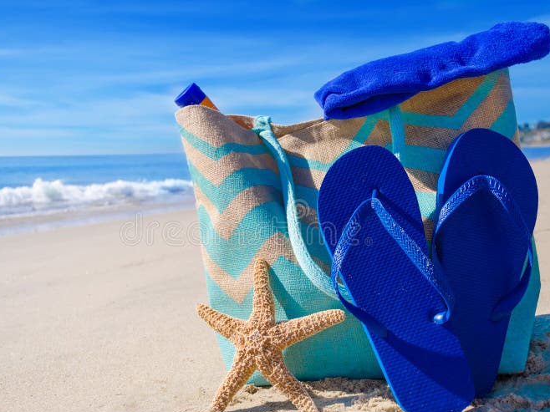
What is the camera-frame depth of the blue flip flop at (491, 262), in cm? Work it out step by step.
Opposite edges: (494, 131), (477, 395)
Real size parallel to the image plane ≈ 26.1 cm
Size in pixels = √((494 - 477)² + (395 - 131)²) = 265 px
Focal length ≈ 910 px
Depth = focal length × real size / size in pixels = 910 × 26.1 / 265 = 89.6 cm
